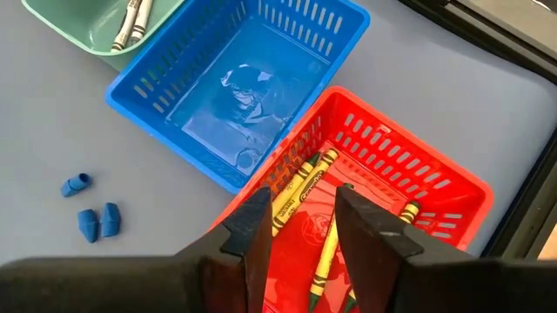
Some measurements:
Along the gripper's pointing direction, the red tray at (396, 177) lies ahead of the fingertips by 8.7cm.
The horizontal offset in the image from the tool tip to the red tray at (396, 177) is 7.4cm to the right.
